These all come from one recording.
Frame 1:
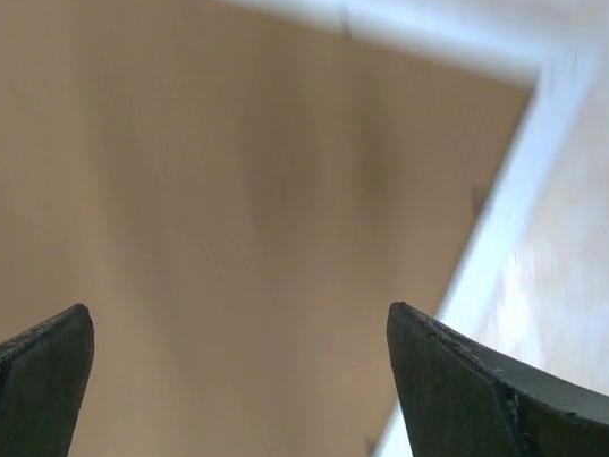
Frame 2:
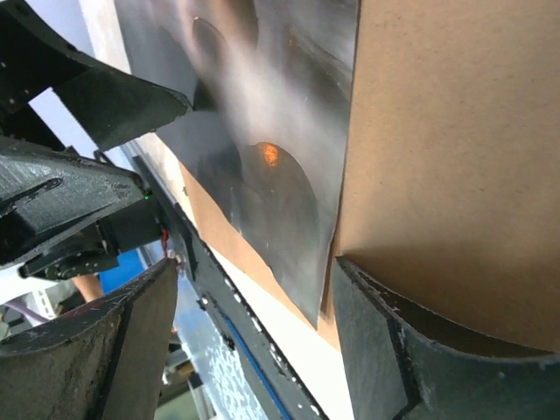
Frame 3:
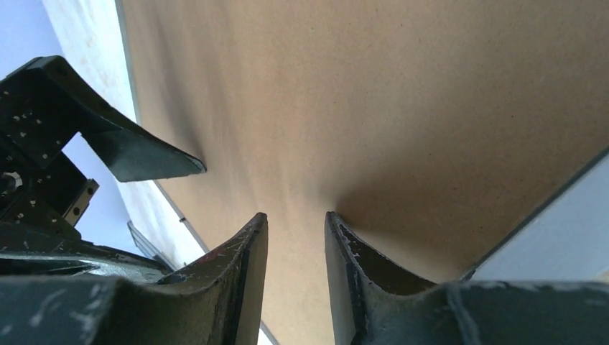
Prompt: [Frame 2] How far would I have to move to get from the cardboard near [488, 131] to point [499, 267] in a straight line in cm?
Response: Approximately 3.2 cm.

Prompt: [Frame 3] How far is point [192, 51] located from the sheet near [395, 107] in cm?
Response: Somewhere around 14.7 cm.

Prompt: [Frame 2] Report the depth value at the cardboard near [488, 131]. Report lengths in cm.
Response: Close to 7.9 cm.

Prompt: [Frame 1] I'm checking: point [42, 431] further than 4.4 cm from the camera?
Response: Yep.

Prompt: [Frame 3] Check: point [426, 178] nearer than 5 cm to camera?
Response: Nope.

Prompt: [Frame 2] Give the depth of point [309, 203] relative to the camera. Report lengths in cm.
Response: I'd estimate 15.3 cm.

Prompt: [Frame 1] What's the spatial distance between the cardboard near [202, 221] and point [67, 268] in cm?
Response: About 10.0 cm, straight-line.

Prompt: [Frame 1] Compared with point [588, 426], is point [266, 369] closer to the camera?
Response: Nope.

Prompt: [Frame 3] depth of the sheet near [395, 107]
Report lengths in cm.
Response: I'd say 10.5 cm.

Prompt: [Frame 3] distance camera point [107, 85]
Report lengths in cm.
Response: I'd estimate 46.5 cm.

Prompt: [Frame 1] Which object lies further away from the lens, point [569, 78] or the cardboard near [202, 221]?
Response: The cardboard near [202, 221] is further.

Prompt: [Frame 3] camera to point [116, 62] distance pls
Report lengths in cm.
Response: Point [116, 62] sits about 39.0 cm away.

